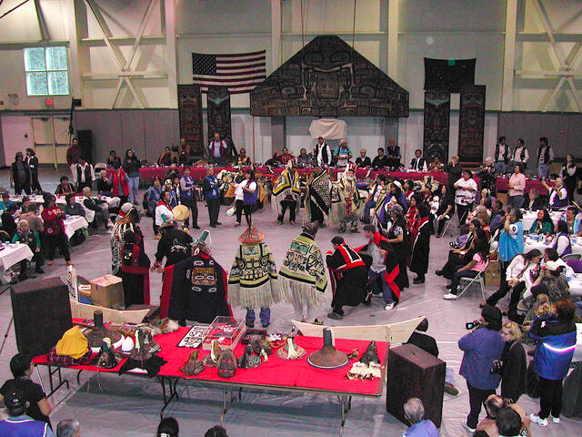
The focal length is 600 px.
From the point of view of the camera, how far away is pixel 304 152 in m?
16.5

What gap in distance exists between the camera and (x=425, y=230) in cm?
880

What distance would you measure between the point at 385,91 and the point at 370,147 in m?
1.97

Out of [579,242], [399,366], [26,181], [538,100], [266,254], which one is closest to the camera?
[399,366]

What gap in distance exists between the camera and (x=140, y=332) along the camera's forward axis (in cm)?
561

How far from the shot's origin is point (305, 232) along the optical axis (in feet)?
23.0

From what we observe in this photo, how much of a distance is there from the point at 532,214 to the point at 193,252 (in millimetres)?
6849

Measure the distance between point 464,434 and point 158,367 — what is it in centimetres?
265

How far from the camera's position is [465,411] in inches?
218

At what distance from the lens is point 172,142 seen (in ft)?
66.3

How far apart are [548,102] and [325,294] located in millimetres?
14084

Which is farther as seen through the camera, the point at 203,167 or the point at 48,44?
the point at 48,44

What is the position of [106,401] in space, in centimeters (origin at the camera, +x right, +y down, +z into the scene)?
(-176, 176, 572)

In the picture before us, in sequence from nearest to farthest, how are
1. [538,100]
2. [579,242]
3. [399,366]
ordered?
[399,366] < [579,242] < [538,100]

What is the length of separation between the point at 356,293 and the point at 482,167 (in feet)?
31.3

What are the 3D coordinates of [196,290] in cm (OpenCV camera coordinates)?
(-108, 83, 687)

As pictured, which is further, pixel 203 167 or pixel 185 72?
pixel 185 72

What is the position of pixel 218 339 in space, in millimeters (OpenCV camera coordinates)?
(-698, 1163, 5762)

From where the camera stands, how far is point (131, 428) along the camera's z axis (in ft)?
17.4

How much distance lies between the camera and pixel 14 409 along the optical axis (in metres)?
3.89

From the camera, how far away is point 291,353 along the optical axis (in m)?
5.54

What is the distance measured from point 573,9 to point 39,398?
1865 cm
